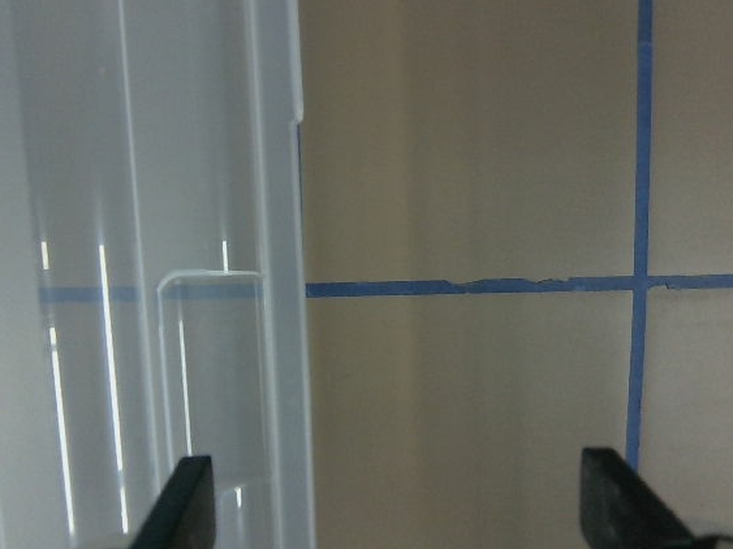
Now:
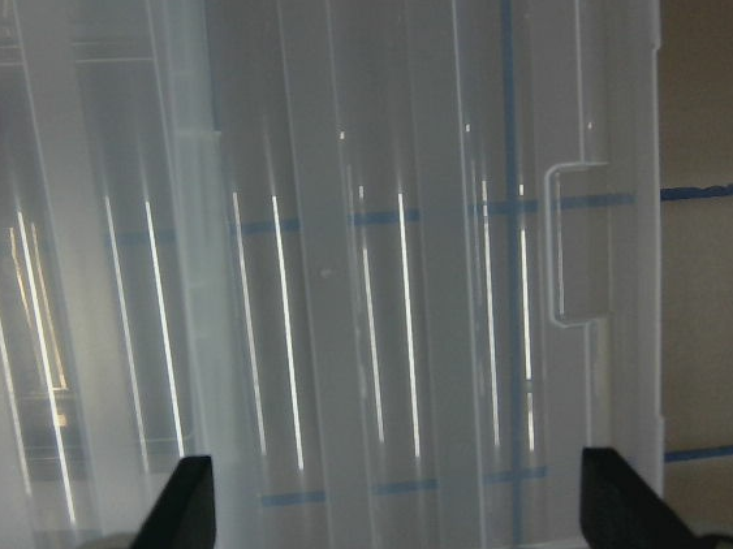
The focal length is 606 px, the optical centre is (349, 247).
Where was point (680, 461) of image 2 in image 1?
out of view
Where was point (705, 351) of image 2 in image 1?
[539, 478]
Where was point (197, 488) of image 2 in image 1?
on the gripper
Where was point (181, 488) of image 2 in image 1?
on the gripper
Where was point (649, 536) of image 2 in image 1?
on the gripper
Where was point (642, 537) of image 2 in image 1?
on the gripper
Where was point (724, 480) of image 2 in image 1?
out of view
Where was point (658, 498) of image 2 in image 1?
on the gripper
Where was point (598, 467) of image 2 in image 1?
on the gripper
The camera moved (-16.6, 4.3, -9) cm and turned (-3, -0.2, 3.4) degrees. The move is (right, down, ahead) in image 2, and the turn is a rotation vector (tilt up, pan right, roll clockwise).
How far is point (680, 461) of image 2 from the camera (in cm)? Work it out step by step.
Same point in image 1: out of view, so can't triangulate
Depth ~ 54.9 cm
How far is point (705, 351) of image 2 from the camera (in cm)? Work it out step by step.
Same point in image 1: (539, 478)
Lens distortion: small
Corrected for the turn = (539, 478) rotated by (3, 0.2, -3.4) degrees = (550, 431)
Parallax in x = 550 - 705 = -155 px
Pixels from centre = 550 - 349 = 201 px
Depth = (focal length * move right - pixels from centre * move ahead) / parallax = (606 * (-16.6) - 201 * (-9)) / (-155) = (-10059.6 - (-1809)) / (-155) = -8250.6 / (-155) = 53.2 cm
